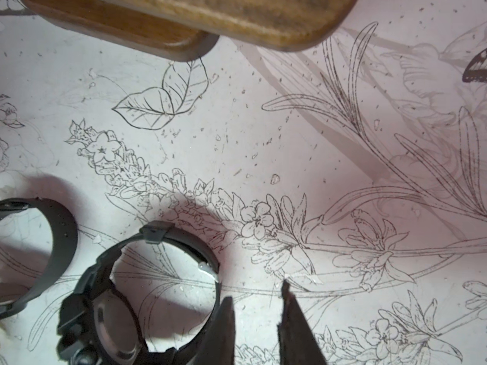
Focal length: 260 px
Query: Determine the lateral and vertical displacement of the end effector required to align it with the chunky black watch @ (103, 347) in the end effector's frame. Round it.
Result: left by 0.08 meters, then down by 0.04 meters
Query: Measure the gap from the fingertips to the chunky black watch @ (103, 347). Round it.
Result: 0.09 meters
